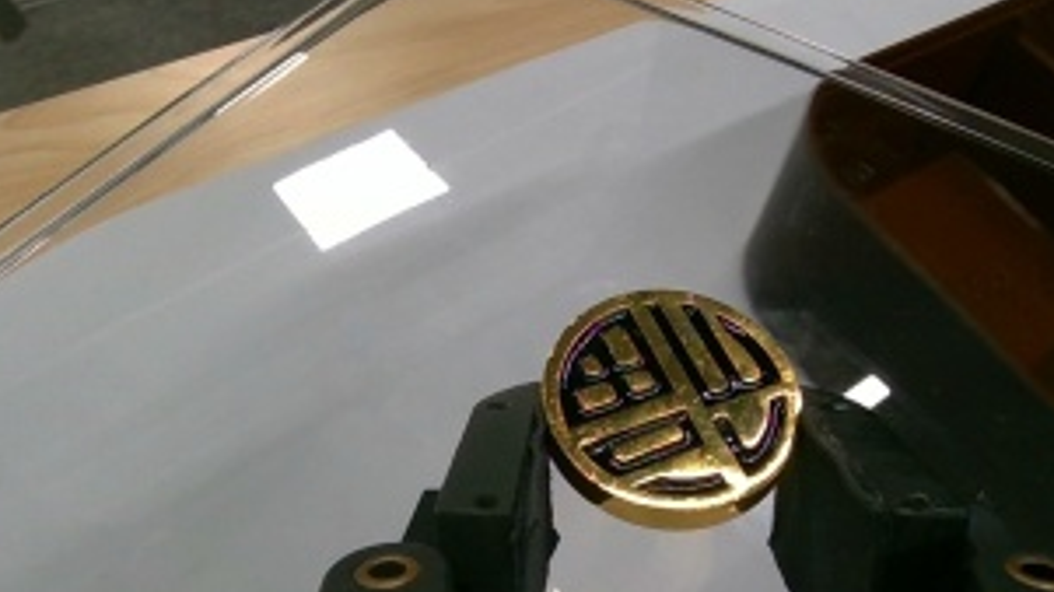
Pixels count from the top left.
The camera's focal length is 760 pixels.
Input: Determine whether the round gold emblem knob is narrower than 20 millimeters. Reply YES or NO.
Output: NO
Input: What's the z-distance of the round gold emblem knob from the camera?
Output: Its depth is about 98 millimeters.
